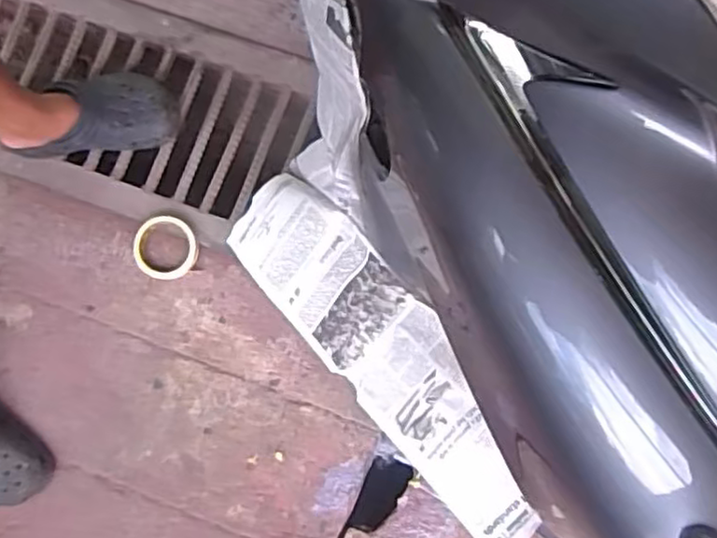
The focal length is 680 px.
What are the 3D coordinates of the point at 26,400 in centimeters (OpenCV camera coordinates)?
(-50.3, 19.9, 103.0)

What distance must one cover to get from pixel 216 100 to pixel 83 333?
1.391 feet

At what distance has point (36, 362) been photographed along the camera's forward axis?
1.036m

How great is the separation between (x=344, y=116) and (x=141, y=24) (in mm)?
544

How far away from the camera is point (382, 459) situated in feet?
3.572

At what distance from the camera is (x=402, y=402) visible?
2.657 feet

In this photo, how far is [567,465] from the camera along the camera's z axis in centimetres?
52.8

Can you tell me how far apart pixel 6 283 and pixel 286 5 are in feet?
2.063

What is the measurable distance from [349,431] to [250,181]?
421 millimetres

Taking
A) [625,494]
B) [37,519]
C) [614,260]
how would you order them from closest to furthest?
[614,260] < [625,494] < [37,519]

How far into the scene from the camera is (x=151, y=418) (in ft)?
3.332

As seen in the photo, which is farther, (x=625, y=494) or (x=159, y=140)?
(x=159, y=140)

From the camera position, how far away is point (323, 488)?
992 mm

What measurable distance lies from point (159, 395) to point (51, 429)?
16.8 cm

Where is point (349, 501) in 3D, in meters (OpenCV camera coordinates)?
(-0.013, 0.339, 0.992)

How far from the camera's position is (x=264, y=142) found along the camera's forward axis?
3.570 feet

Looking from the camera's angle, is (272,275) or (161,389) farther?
(161,389)

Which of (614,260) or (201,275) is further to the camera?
(201,275)

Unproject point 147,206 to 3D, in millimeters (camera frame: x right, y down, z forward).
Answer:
(-330, -97, 1059)

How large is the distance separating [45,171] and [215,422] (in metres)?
0.479

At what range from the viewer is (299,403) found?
39.64 inches

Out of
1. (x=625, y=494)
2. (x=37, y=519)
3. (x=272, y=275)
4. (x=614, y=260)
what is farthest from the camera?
(x=37, y=519)

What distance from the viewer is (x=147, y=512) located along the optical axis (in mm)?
998
